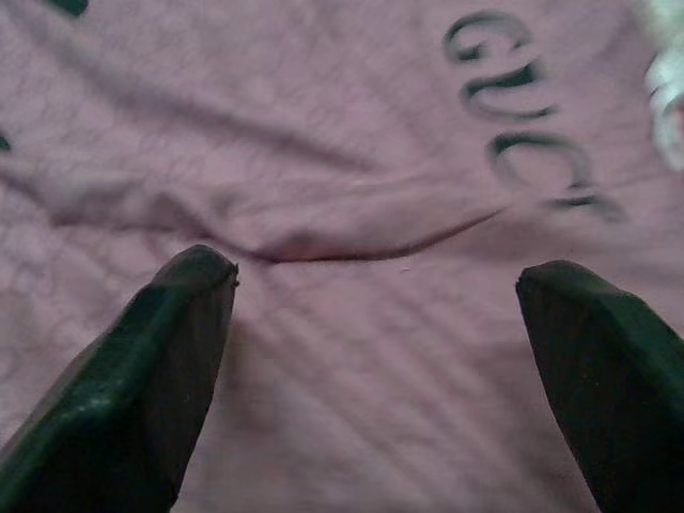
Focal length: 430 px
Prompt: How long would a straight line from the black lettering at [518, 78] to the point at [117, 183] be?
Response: 20.1 cm

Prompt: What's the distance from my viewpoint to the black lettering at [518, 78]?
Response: 23.1 cm

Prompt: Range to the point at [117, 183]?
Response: 15.4 cm

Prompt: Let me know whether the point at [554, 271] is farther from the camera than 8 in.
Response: No

